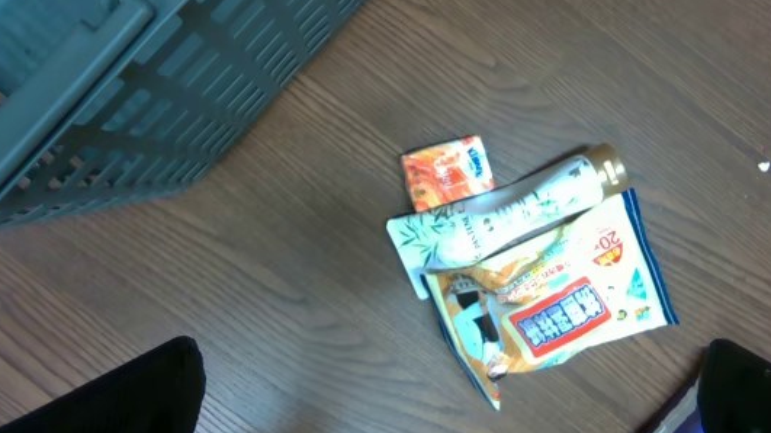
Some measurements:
Prompt: How far is the packet at pixel <566, 292> from the end effector fingertips?
Response: I estimate 343 millimetres.

